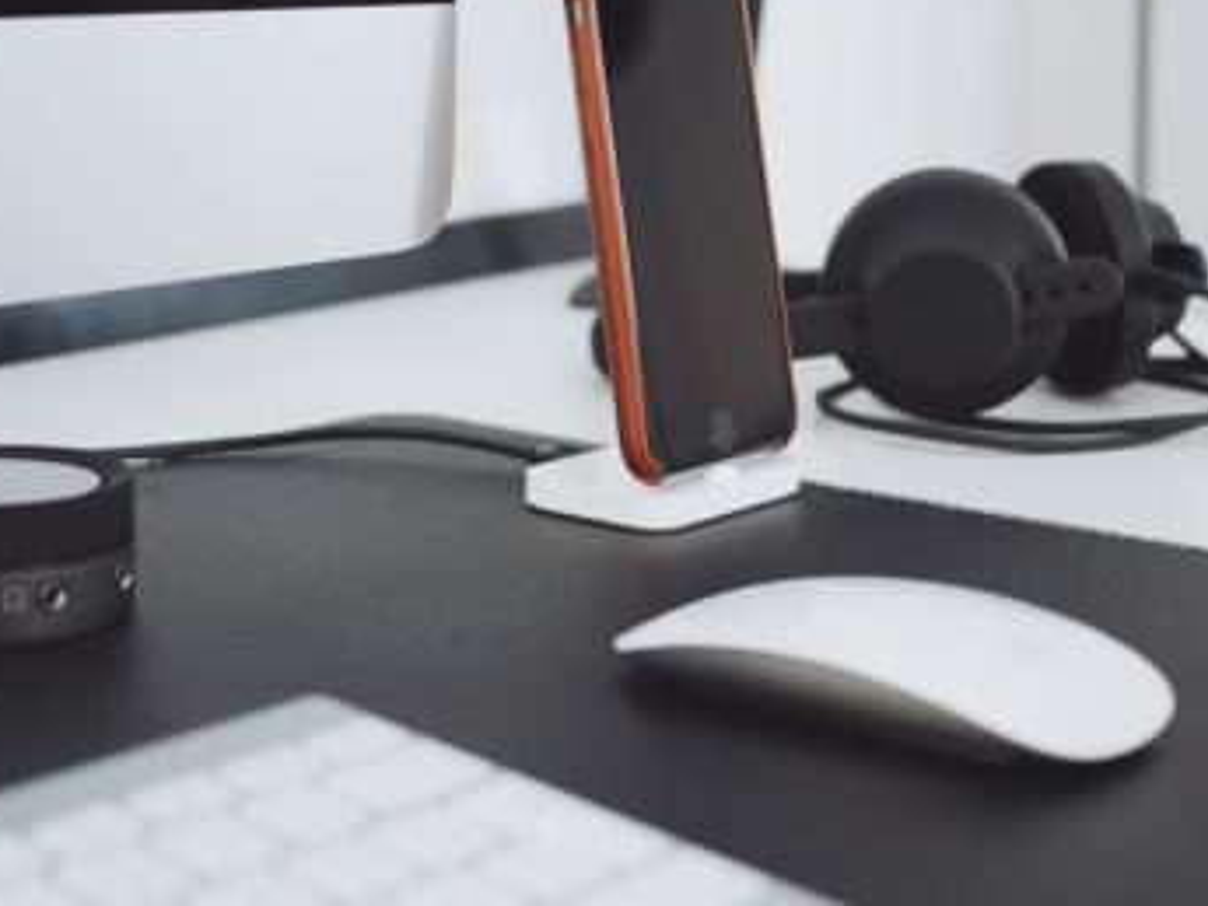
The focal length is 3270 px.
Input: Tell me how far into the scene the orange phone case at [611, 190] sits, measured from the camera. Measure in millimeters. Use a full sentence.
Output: Seen from the camera, the orange phone case at [611, 190] lies at a depth of 778 millimeters.
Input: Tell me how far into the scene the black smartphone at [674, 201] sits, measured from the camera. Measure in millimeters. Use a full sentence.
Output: Seen from the camera, the black smartphone at [674, 201] lies at a depth of 802 millimeters.
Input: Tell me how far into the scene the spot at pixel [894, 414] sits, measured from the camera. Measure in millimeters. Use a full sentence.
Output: Seen from the camera, the spot at pixel [894, 414] lies at a depth of 956 millimeters.
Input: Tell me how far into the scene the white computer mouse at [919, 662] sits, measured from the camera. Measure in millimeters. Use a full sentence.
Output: Seen from the camera, the white computer mouse at [919, 662] lies at a depth of 649 millimeters.
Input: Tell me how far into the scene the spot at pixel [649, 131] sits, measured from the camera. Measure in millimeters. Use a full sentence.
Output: Seen from the camera, the spot at pixel [649, 131] lies at a depth of 796 millimeters.
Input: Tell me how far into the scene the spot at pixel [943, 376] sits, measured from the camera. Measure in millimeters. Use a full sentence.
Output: Seen from the camera, the spot at pixel [943, 376] lies at a depth of 919 millimeters.
